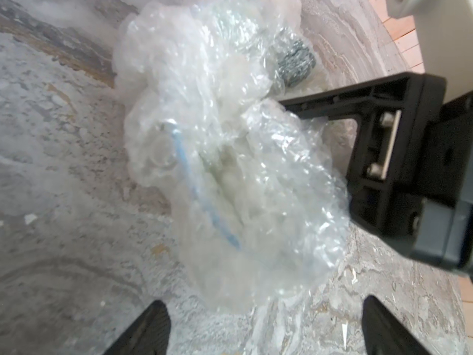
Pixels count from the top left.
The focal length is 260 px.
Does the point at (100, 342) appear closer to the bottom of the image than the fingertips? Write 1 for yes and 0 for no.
1
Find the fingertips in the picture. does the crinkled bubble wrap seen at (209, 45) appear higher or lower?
higher
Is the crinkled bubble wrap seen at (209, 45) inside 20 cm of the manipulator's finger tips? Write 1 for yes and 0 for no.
1
